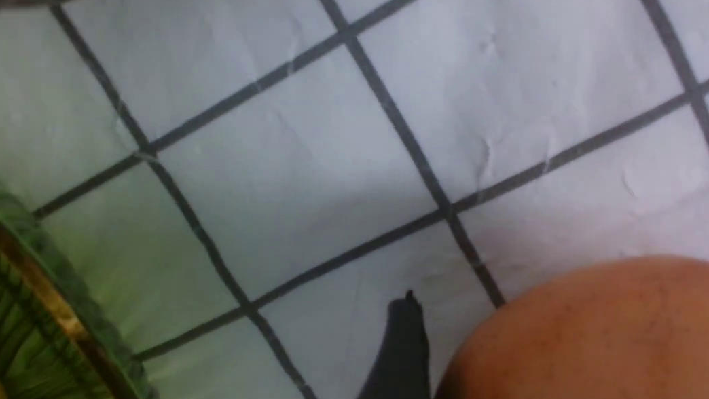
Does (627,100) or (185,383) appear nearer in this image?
(627,100)

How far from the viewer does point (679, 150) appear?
0.378 ft

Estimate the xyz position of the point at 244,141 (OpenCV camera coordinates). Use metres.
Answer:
(-0.023, -0.012, 0.125)

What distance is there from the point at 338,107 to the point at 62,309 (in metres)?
0.060

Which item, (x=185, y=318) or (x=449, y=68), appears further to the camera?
(x=185, y=318)

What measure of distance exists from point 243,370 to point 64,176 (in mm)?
59

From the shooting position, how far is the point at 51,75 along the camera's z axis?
126 mm

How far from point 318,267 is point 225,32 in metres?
0.052

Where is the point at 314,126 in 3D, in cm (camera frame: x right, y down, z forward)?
(-0.8, -1.5, 12.3)

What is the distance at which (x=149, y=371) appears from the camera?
0.146m

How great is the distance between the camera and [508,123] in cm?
11.8

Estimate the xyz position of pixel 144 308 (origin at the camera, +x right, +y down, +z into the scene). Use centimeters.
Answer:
(-4.8, 2.5, 14.0)

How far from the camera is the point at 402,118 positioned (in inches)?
4.70

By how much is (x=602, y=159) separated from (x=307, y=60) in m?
0.059

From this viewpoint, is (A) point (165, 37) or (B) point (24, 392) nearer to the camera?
(A) point (165, 37)

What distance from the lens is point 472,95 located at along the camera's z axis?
11.7 centimetres

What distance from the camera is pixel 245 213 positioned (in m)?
0.130

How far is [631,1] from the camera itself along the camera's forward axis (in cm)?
10.8

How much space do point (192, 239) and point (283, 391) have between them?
41 mm

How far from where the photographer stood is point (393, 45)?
116 mm

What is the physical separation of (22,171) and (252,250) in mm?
53
